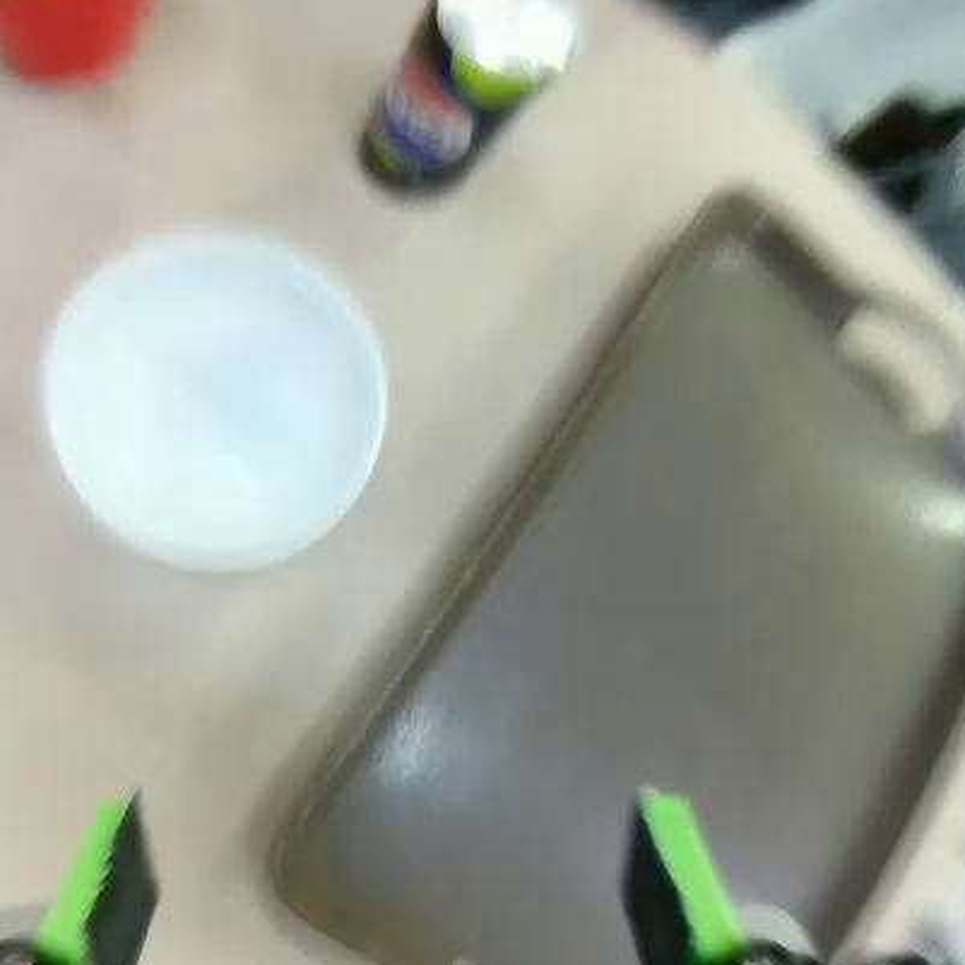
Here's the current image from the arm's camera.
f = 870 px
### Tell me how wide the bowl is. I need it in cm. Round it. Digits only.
13

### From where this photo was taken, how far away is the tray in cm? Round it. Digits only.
38

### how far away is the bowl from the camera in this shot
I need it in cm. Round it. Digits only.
33

